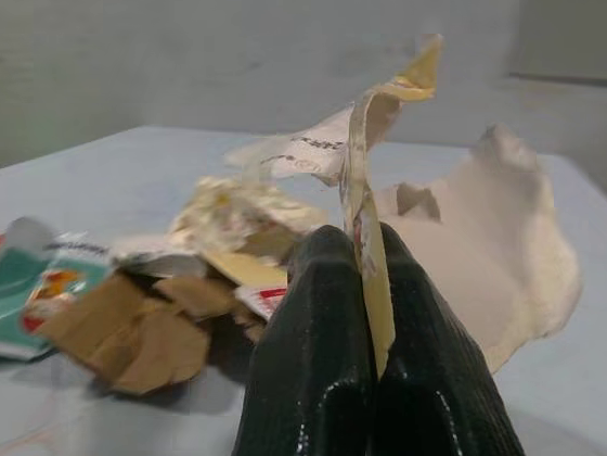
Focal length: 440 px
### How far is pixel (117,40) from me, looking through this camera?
~863 mm

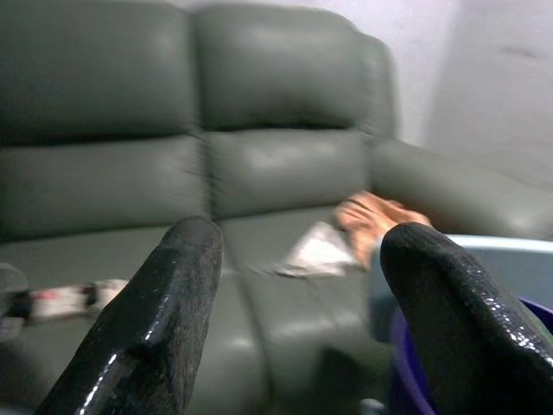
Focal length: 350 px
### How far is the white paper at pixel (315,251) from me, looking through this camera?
~853 mm

